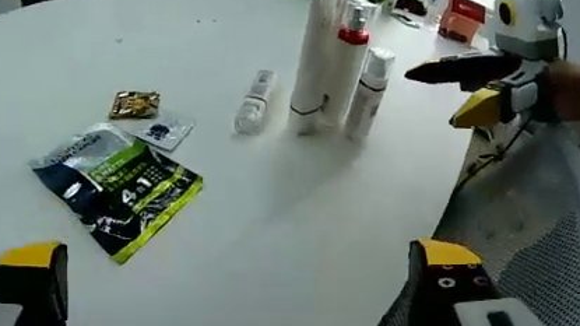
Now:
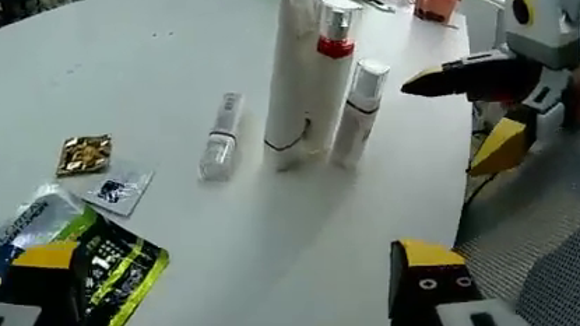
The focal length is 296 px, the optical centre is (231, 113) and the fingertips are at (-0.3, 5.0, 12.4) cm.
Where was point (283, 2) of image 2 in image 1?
out of view
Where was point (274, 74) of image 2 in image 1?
[302, 58]
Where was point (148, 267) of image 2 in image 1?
[186, 187]
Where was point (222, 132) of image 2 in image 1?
[256, 97]
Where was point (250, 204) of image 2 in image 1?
[275, 156]
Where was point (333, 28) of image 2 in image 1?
[353, 22]
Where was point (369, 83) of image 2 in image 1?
[378, 66]
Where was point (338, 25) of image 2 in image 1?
[357, 20]
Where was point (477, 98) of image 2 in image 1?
[468, 88]
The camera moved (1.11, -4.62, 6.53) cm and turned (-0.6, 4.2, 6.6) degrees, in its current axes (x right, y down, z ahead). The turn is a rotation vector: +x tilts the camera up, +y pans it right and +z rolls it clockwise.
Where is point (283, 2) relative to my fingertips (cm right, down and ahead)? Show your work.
Same point in image 1: out of view, so can't triangulate
Estimated depth: about 20.1 cm
Right of the camera: about 3.7 cm
Down from the camera: about -8.0 cm
Offset = (right, down, depth) - fingertips = (3.7, -8.0, 20.1) - (-0.3, 5.0, 12.4) = (4.0, -13.0, 7.7) cm
Between the fingers? no
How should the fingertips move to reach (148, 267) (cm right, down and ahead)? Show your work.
Same point in image 1: (186, 187)
Lens distortion: too large to triangulate
Estimated depth: about 20.6 cm
Right of the camera: about -6.6 cm
Down from the camera: about 12.3 cm
Offset = (right, down, depth) - fingertips = (-6.6, 12.3, 20.6) - (-0.3, 5.0, 12.4) = (-6.3, 7.3, 8.2) cm
Between the fingers? no
